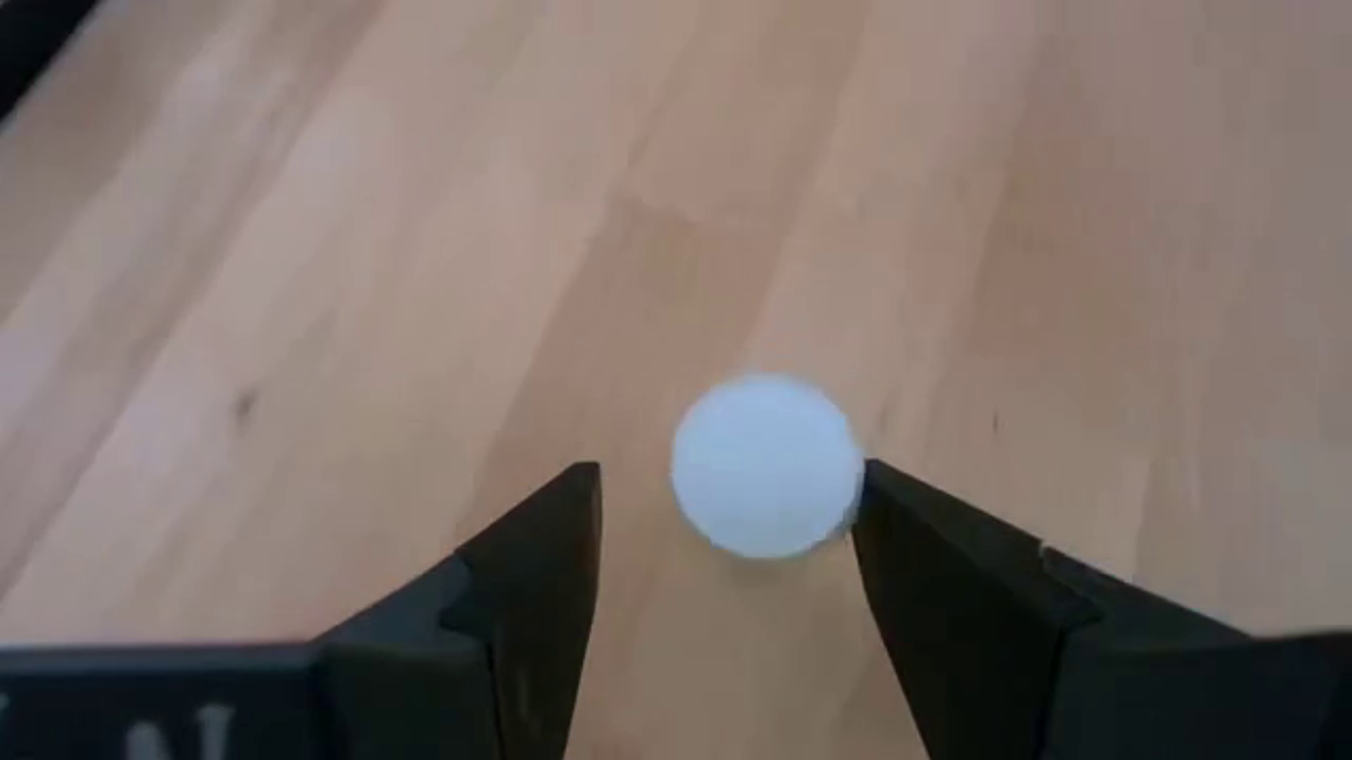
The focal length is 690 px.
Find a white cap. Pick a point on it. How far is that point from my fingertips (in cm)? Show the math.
Where the fingertips would meet: at (738, 498), depth ≈ 10.9 cm
White cap: at (765, 465), depth ≈ 9.0 cm
Forward = object depth - fingertip depth = 9.0 - 10.9 = -1.9 cm
Right of the fingertips ≈ 0.2 cm
Down from the fingertips ≈ -0.8 cm
Total distance = sqrt(forward^2 + right^2 + down^2) = sqrt((-1.9)^2 + 0.2^2 + (-0.8)^2) = 2.1 cm
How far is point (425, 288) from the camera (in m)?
0.17
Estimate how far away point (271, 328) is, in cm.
17.3
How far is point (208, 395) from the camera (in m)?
0.17
